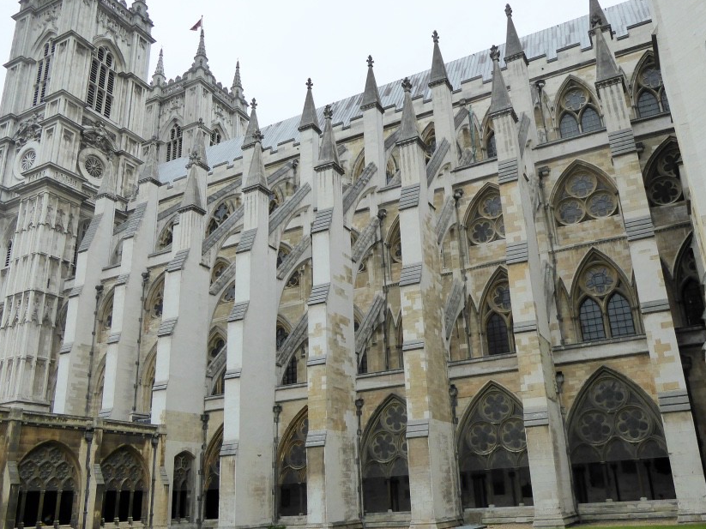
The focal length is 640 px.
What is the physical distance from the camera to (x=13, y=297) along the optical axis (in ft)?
119

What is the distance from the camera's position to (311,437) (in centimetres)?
2016

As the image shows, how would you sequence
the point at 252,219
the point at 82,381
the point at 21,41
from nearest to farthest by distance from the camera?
the point at 252,219, the point at 82,381, the point at 21,41

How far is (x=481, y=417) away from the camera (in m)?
20.1

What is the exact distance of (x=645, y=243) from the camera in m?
18.2

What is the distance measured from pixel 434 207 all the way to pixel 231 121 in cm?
3528

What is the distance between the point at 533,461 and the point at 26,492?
1437 cm

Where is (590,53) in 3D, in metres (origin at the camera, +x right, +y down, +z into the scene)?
(10.21, -9.06, 27.26)

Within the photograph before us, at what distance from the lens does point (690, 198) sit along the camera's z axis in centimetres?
1847

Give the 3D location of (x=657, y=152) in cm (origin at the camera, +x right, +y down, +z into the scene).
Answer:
(1059, -391, 2190)

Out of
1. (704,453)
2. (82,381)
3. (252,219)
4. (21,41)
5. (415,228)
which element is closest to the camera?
(704,453)

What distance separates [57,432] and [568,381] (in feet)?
51.2

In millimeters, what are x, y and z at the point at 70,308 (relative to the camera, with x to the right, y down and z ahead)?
(-14053, 2191, 32121)

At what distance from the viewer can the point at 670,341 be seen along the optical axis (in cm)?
1692

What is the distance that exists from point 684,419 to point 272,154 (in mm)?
25426

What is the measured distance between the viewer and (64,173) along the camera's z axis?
38640 millimetres

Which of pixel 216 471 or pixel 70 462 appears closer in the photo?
pixel 70 462

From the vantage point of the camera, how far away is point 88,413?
30.7 m

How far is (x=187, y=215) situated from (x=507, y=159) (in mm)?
13791

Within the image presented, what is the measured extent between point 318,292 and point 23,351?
2092 cm

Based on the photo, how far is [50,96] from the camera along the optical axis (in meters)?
40.6

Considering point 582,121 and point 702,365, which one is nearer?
point 702,365

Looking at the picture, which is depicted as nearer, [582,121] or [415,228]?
[415,228]
